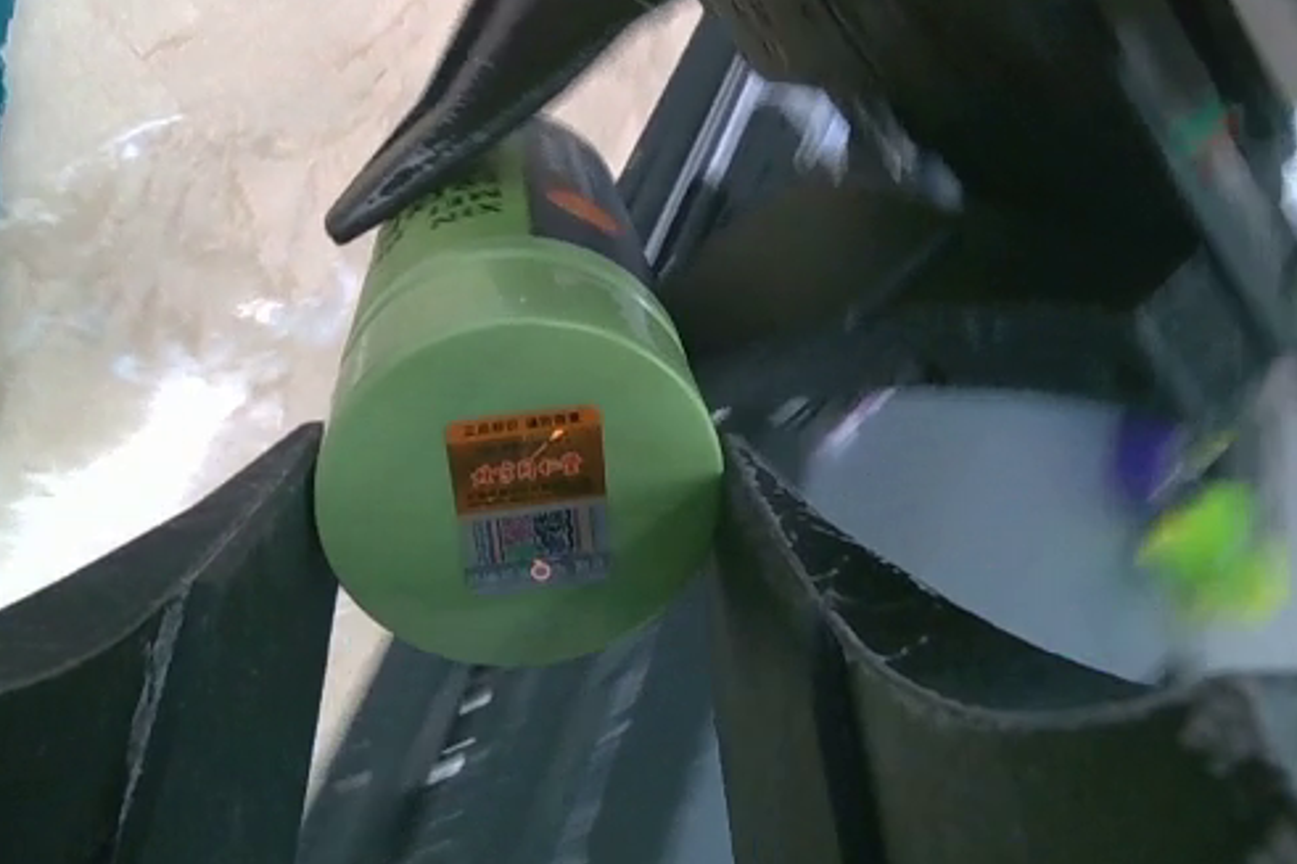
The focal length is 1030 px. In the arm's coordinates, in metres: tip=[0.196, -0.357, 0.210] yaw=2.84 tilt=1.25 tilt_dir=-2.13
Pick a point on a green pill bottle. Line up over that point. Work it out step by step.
Green pill bottle: pixel (519, 471)
Spot straight below the gripper: (522, 450)
Gap right in the picture ≈ -0.016 m
Gap up in the picture ≈ -0.007 m
Picture right, in the arm's axes = (cos(yaw), sin(yaw)) = (cos(2.84), sin(2.84)) = (-0.955, 0.297)
Picture up, in the arm's axes = (-sin(yaw), cos(yaw)) = (-0.297, -0.955)
Move = gap right × picture right + gap up × picture up = -0.016 × (-0.955, 0.297) + (-0.007) × (-0.297, -0.955) = (0.017, 0.002) m
Goal = tip + move = (0.196, -0.357) + (0.017, 0.002) = (0.213, -0.355) m
Distance to move = √(0.017² + 0.002²) = 0.017 m
Lined up to begin with (within 0.02 m)? 0.017 < 0.02, so yes
